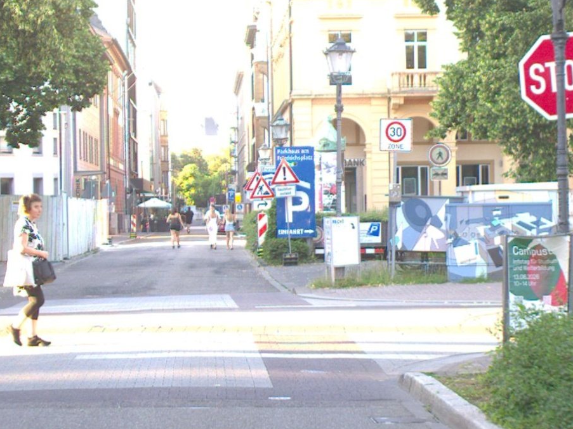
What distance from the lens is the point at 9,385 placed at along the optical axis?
64.6ft

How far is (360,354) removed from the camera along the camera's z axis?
23030 millimetres

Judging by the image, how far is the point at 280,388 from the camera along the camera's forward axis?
1919 cm

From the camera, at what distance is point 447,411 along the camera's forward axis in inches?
670

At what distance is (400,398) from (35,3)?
19405 millimetres

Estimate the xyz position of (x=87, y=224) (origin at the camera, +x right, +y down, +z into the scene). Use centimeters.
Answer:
(-654, 33, 7154)

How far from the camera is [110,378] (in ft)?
65.5

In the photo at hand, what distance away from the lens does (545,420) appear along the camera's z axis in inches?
565

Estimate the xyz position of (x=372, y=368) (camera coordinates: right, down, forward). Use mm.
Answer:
(852, 1508, 21410)

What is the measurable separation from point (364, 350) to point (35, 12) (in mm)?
14562

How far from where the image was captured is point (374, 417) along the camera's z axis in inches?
664

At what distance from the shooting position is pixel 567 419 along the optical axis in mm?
12852

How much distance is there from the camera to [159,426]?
1603cm

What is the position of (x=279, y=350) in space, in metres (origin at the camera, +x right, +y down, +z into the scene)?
(-0.07, 1.45, 23.47)

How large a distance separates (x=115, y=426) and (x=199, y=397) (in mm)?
2272
